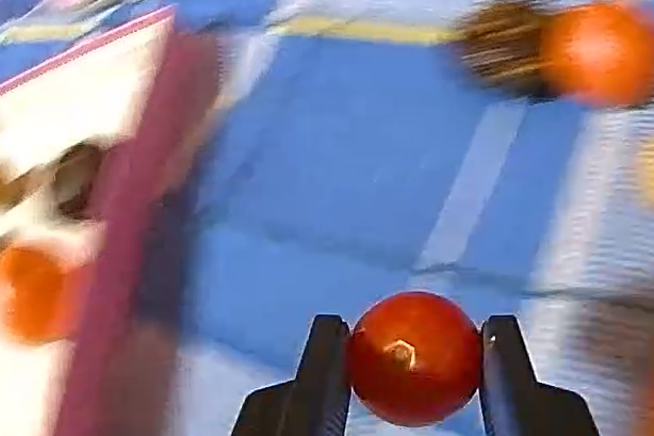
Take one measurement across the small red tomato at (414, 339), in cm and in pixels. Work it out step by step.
Physical span ≈ 2.6 cm
Edge pixels: (414, 291), (414, 428)
Span in pixels = 428 - 291 = 137 px
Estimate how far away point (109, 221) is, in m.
0.230
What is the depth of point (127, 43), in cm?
33.2
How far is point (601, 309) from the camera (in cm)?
18.2
